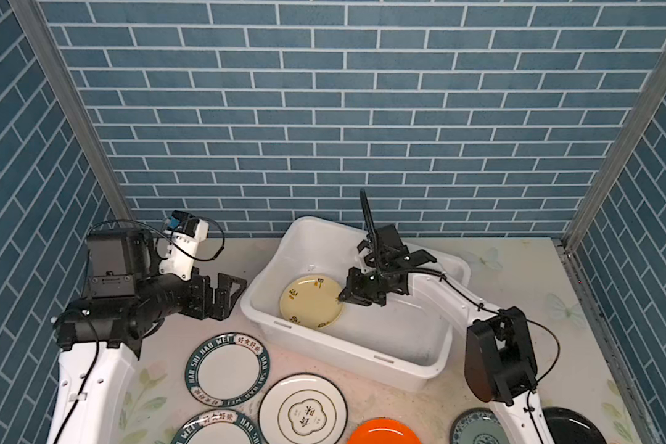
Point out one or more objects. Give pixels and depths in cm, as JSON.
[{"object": "white plate black pattern", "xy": [303, 415], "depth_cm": 91.6}]
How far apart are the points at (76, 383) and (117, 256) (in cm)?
15.6
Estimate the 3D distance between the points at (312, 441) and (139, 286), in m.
0.467
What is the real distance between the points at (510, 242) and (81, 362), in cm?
110.1
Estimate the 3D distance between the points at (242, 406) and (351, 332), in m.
0.296
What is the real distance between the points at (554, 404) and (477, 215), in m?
0.516
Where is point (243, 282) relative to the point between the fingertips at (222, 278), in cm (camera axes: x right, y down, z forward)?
4.2, 0.7, -3.4
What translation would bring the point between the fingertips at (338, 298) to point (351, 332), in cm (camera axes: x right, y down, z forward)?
2.9, 7.9, 0.3
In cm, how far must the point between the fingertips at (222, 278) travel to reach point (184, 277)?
10.5
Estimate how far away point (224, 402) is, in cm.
92.3
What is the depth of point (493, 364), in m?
0.657
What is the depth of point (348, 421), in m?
0.904
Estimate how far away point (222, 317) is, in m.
0.655
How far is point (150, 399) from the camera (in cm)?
93.7
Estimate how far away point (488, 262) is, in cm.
120.2
